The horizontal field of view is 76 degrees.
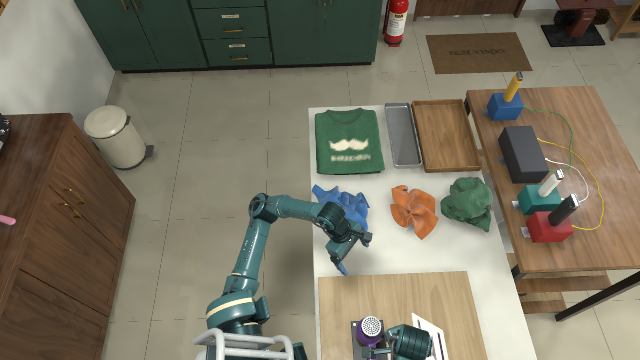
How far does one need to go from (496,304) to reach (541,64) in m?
2.468

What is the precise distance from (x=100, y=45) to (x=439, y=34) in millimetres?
2582

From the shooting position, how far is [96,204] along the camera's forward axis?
6.671 ft

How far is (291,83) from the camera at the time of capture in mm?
3109

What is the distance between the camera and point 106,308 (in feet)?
6.826

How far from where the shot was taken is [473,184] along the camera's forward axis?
5.010ft

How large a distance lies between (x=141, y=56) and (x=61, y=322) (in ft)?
6.391

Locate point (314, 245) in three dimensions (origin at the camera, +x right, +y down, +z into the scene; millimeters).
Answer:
(-21, 248, 1558)

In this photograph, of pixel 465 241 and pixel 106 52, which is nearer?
pixel 465 241

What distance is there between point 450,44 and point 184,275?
263.9 centimetres

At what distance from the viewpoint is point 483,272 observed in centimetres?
149.6

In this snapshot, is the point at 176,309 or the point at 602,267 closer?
the point at 602,267

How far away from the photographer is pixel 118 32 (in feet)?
9.129

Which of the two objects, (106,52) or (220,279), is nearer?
(220,279)

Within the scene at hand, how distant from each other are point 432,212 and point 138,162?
198.5 cm

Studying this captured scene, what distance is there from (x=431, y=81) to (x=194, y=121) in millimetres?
1776

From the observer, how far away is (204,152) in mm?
2776

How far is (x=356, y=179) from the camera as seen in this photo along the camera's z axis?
171.1 centimetres

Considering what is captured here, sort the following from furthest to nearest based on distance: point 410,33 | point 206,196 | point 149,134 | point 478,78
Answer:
point 410,33 > point 478,78 > point 149,134 > point 206,196

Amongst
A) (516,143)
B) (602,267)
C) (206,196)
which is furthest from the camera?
(206,196)

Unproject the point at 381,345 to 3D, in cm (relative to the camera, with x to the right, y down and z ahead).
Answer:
(20.2, 54.4, 135.1)

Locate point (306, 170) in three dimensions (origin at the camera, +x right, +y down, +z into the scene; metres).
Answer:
(-0.088, -0.062, 2.693)

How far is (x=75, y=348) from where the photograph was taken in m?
1.813
